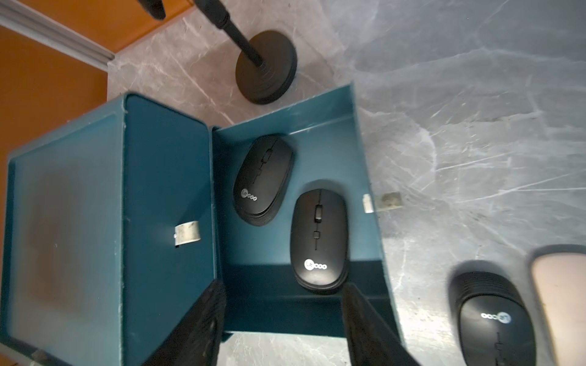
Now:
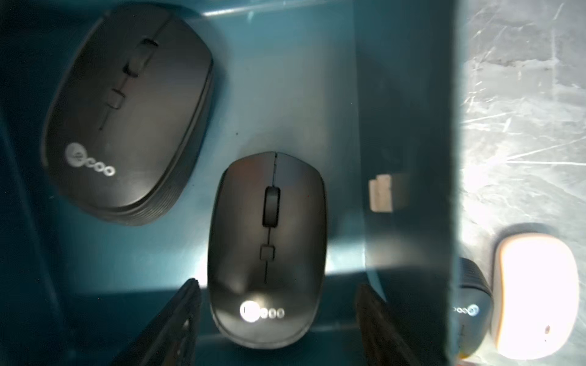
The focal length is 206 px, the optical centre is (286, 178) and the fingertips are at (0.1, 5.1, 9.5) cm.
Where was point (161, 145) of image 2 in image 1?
[272, 188]
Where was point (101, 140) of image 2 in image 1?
[253, 187]
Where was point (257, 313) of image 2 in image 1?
[312, 265]
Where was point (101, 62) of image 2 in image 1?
[253, 159]
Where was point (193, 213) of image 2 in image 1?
[283, 221]
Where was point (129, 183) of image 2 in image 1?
[261, 203]
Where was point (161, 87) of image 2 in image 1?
[275, 164]
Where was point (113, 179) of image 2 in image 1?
[255, 201]
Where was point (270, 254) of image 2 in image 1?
[317, 235]
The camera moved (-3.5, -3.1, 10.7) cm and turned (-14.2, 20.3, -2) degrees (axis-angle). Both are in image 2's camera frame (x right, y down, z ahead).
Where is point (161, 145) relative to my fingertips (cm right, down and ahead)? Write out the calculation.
In image 1: (272, 188)
Lens distortion: small
Without the rotation = (272, 188) rotated by (14.2, -20.3, 2) degrees = (193, 132)
Parallax in x = 193 - 161 = 32 px
Pixels from centre = 193 - 286 = -93 px
Depth = (focal length * move right - pixels from centre * move ahead) / parallax = (206 * (-3.5) - (-93) * 10.7) / 32 = (-721 - (-995.1)) / 32 = 274.1 / 32 = 8.6 cm
Right of the camera = (x - centre x) * depth / focal length = (161 - 286) * 8.6 / 206 = -5.2 cm
Down from the camera = (y - centre y) * depth / focal length = (145 - 178) * 8.6 / 206 = -1.4 cm
From the fingertips = (right, down, depth) - fingertips = (-5.2, -1.4, 8.6) - (0.1, 5.1, 9.5) = (-5.3, -6.5, -0.9) cm
Would closing now pinch that exact spot? no
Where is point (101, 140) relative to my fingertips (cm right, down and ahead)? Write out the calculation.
In image 1: (253, 187)
Lens distortion: small
Without the rotation = (253, 187) rotated by (14.2, -20.3, 2) degrees = (168, 130)
Parallax in x = 168 - 101 = 67 px
Pixels from centre = 168 - 286 = -118 px
Depth = (focal length * move right - pixels from centre * move ahead) / parallax = (206 * (-3.5) - (-118) * 10.7) / 67 = (-721 - (-1262.6)) / 67 = 541.6 / 67 = 8.1 cm
Right of the camera = (x - centre x) * depth / focal length = (101 - 286) * 8.1 / 206 = -7.3 cm
Down from the camera = (y - centre y) * depth / focal length = (140 - 178) * 8.1 / 206 = -1.5 cm
From the fingertips = (right, down, depth) - fingertips = (-7.3, -1.5, 8.1) - (0.1, 5.1, 9.5) = (-7.4, -6.6, -1.4) cm
Would closing now pinch that exact spot? no
